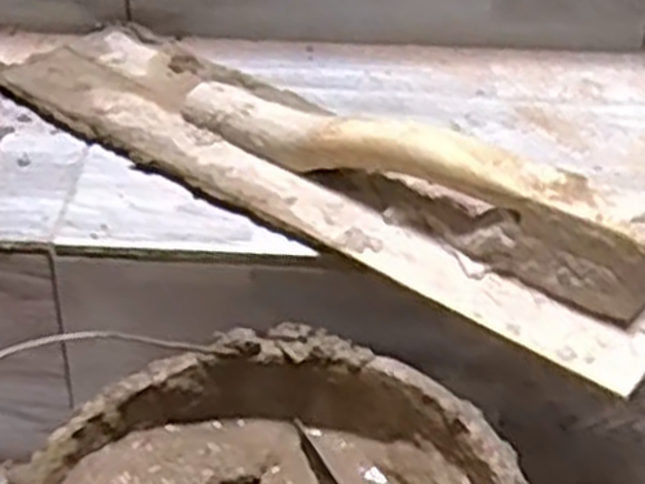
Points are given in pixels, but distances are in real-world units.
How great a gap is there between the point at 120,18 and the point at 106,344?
29.8 centimetres

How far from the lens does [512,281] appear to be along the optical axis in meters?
0.560

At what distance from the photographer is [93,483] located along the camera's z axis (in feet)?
1.721

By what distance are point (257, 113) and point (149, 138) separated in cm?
7.2

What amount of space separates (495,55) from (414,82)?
76 millimetres

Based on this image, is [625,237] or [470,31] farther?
[470,31]

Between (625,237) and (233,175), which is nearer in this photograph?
(625,237)

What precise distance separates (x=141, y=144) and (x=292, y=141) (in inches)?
3.95

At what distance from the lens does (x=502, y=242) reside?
55.7 cm

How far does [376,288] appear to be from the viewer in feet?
1.954

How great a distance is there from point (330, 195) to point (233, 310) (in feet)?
0.301

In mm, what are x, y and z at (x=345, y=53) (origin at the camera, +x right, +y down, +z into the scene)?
(17, -145, 788)

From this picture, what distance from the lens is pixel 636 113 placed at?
2.385 ft

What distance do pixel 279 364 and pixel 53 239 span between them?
15.2 centimetres

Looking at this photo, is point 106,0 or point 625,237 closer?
point 625,237

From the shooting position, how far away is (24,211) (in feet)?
1.983

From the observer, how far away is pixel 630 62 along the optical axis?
2.595 ft

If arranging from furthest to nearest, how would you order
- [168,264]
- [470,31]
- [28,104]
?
[470,31], [28,104], [168,264]

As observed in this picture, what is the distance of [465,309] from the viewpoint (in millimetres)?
537

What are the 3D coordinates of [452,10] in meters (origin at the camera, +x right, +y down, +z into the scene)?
(0.099, -0.176, 0.785)

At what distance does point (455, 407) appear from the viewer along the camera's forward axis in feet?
1.735

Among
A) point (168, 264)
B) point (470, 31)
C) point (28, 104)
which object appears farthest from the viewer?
point (470, 31)

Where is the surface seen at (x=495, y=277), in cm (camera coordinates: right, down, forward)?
(9.4, 1.9, 56.1)
